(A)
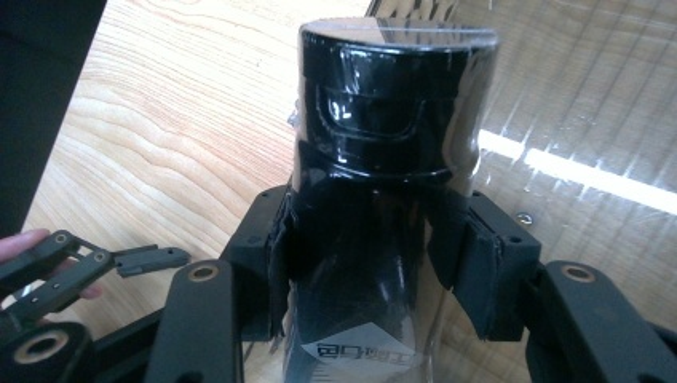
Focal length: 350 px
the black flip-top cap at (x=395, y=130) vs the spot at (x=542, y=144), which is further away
the spot at (x=542, y=144)
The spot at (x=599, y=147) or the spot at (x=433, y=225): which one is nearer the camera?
the spot at (x=433, y=225)
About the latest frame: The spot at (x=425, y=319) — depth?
8.2 centimetres
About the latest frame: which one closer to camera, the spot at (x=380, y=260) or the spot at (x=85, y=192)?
the spot at (x=380, y=260)
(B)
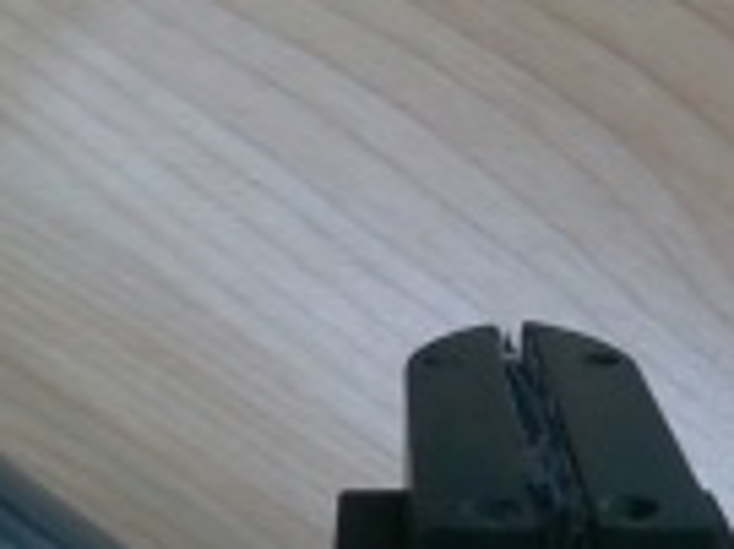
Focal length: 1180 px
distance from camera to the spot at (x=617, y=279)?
17.5 centimetres
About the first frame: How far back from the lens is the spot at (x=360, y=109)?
6.4 centimetres
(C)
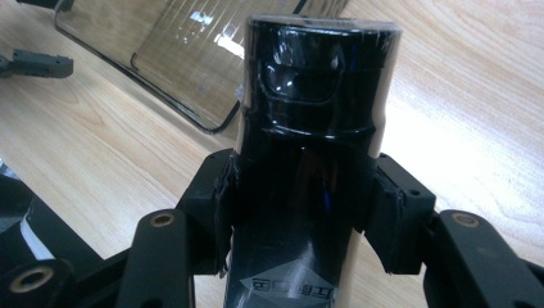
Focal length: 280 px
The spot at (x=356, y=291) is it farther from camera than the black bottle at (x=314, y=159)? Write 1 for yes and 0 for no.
1
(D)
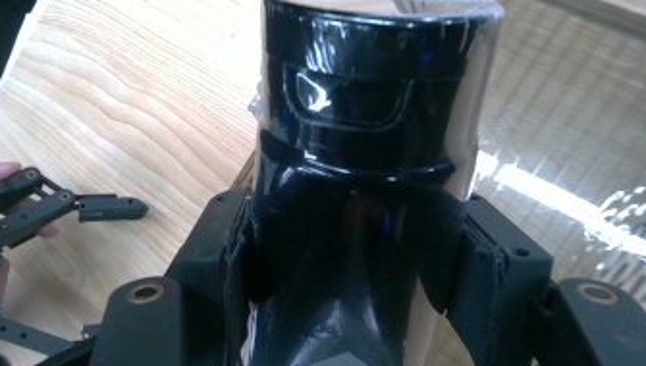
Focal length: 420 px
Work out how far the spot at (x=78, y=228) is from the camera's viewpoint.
30.5 centimetres
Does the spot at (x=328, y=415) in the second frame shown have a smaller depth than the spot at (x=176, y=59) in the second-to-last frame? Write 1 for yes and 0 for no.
1
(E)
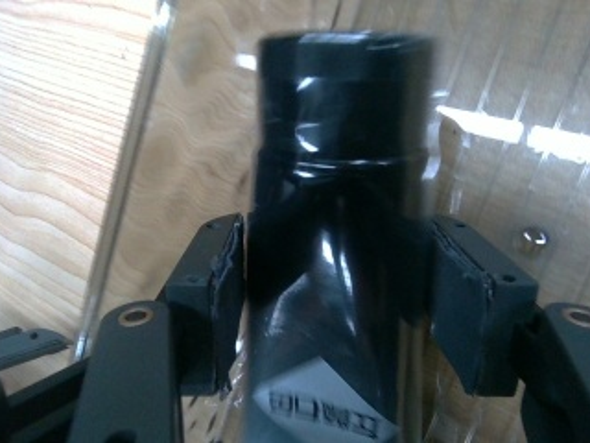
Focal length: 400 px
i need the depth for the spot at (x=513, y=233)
11.5 centimetres
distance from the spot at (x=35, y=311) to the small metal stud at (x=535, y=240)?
23.7 centimetres
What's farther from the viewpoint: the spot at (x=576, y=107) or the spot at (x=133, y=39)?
the spot at (x=133, y=39)
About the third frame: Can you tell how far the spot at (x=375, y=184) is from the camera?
8.4 centimetres
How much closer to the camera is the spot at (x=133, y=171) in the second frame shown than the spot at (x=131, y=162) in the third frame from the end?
6.8 centimetres
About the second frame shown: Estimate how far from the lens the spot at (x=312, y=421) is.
17.2 centimetres
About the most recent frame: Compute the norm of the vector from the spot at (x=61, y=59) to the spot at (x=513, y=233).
21.7 centimetres
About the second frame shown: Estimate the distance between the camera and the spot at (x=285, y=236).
18.3 centimetres
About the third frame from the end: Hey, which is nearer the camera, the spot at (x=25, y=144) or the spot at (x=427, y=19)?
the spot at (x=427, y=19)
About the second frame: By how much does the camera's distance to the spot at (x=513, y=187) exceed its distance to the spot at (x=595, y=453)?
9.6 centimetres
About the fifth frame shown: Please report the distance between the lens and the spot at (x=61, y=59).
20.0 centimetres
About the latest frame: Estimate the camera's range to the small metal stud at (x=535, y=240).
11.3 centimetres
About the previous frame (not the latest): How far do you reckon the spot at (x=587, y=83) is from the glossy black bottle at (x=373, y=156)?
19.9 centimetres
